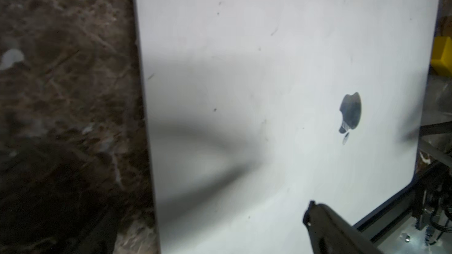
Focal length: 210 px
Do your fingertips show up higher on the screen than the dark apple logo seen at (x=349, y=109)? no
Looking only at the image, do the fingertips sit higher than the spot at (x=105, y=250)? yes
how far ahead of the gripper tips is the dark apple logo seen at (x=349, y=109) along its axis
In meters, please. 0.08
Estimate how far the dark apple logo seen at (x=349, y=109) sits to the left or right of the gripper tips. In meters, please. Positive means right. 0.11
